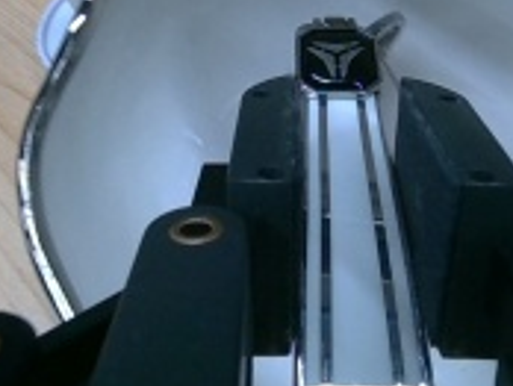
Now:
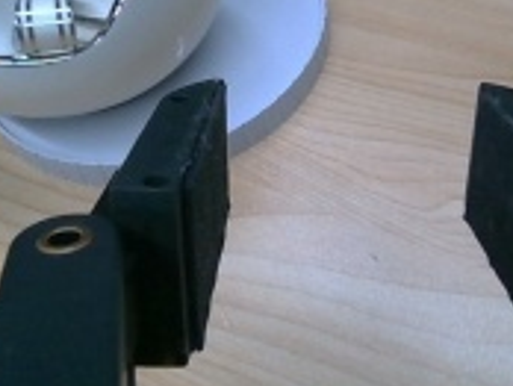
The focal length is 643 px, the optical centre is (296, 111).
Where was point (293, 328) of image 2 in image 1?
out of view
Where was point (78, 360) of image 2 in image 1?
on the gripper
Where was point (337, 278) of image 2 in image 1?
out of view
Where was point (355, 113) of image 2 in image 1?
out of view
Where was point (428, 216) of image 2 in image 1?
out of view
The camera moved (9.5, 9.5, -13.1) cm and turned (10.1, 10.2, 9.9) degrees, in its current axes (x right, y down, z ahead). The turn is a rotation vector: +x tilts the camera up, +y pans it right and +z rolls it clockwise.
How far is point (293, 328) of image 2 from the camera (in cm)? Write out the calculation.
Match in image 1: out of view, so can't triangulate
Estimated depth ≈ 21.9 cm
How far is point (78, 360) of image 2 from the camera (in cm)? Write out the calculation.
Match in image 1: it moves with the camera, so can't triangulate
Estimated depth ≈ 5.3 cm
